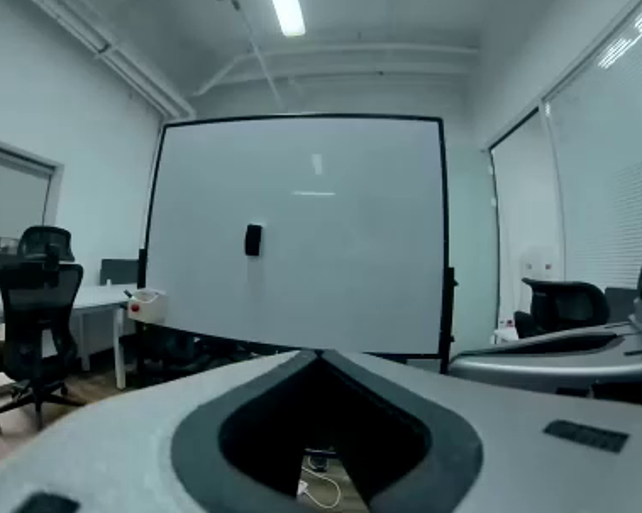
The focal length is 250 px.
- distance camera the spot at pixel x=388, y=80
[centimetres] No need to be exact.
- About 254 cm.
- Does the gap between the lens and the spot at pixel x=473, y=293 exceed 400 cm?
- No.
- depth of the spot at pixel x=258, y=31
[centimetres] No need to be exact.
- About 199 cm.
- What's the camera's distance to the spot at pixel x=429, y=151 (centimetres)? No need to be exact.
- About 85 cm.
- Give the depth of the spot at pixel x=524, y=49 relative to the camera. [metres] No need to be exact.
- About 1.33 m.
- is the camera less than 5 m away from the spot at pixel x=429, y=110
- Yes.
